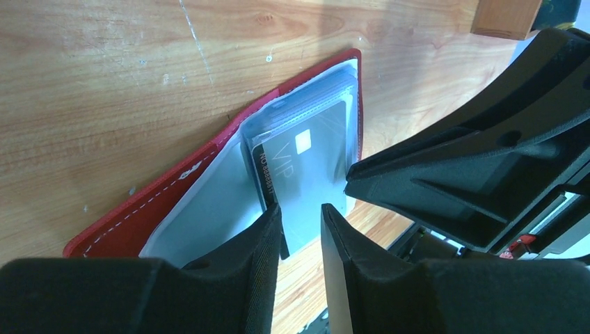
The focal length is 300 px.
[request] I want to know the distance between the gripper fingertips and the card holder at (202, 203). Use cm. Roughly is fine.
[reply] 5
